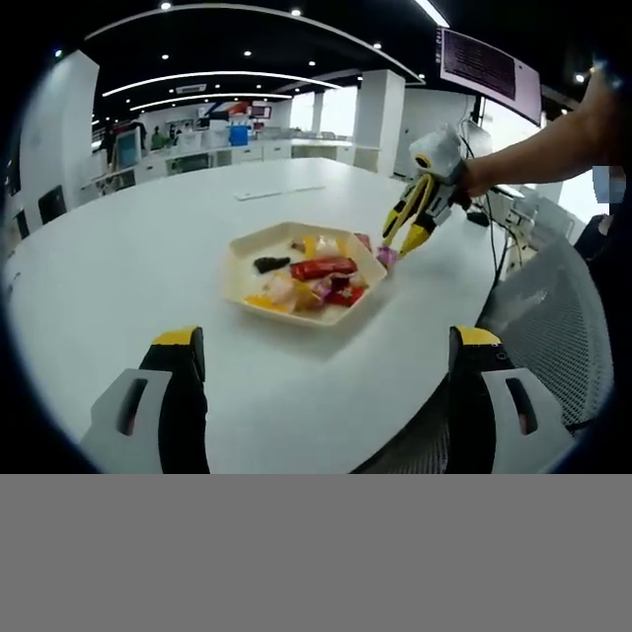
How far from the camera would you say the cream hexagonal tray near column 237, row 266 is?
Maybe 28.0 centimeters.
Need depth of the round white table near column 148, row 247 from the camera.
It's roughly 30.3 centimeters from the lens.
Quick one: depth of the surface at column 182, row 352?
The surface at column 182, row 352 sits about 6.8 centimeters away.
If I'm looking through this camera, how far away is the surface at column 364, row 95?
The depth is 365.7 centimeters.
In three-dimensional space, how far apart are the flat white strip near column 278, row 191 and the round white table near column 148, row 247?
~41.6 centimeters
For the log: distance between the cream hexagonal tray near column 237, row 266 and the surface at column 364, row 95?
The distance is about 473.6 centimeters.
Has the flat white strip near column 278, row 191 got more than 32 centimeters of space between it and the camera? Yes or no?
Yes.
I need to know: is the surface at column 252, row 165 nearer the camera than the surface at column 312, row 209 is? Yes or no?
No.
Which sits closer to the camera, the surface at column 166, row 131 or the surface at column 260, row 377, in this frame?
The surface at column 260, row 377, by the look of it.
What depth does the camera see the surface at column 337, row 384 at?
About 16.0 centimeters from the camera.
